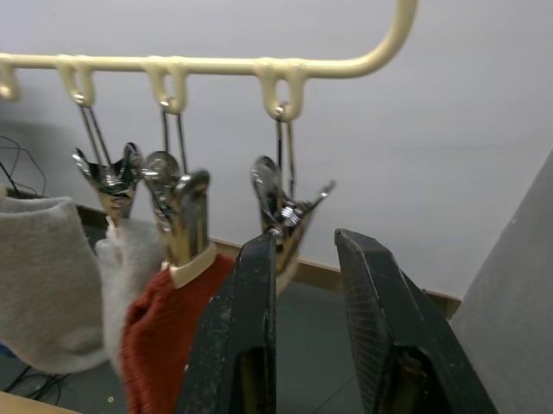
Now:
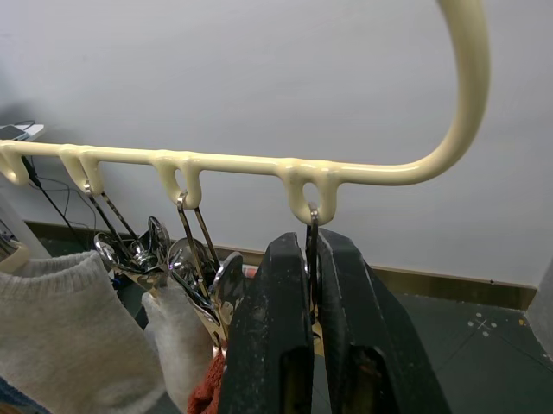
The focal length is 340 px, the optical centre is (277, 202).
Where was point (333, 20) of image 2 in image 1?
[314, 24]
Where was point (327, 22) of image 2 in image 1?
[308, 25]
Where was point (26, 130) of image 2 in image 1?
out of view
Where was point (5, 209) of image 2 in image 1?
out of view
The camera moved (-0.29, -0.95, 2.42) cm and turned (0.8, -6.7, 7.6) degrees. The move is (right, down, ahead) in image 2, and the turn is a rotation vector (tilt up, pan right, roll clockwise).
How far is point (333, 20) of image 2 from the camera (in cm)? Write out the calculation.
In image 1: (314, 24)
Lens distortion: small
Without the rotation = (314, 24) rotated by (-0.8, 6.7, -7.6) degrees = (330, 21)
Disparity in x = 330 - 333 = -3 px, too small to triangulate
Depth ~ 69.5 cm
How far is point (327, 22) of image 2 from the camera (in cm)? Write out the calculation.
In image 1: (308, 25)
Lens distortion: small
Without the rotation = (308, 25) rotated by (-0.8, 6.7, -7.6) degrees = (324, 23)
Disparity in x = 324 - 327 = -3 px, too small to triangulate
Depth ~ 70.0 cm
